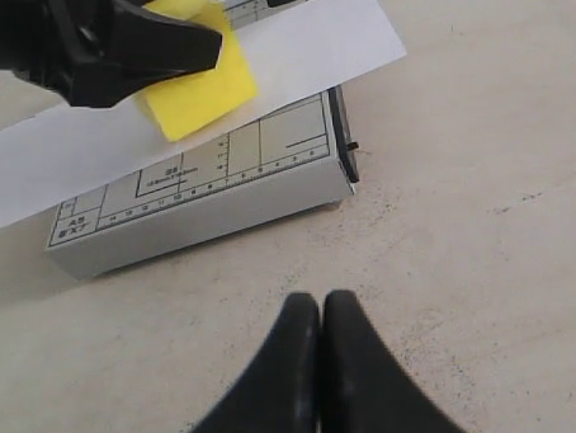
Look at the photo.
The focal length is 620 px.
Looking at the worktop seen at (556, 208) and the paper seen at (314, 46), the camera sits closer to the worktop.
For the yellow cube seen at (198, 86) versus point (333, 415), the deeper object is the yellow cube seen at (198, 86).
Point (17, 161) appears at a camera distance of 45.0 cm.
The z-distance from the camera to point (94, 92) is 30.3 cm.
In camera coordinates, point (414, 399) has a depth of 8.2 cm.
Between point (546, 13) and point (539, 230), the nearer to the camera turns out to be point (539, 230).
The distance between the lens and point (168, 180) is 37.2 cm.
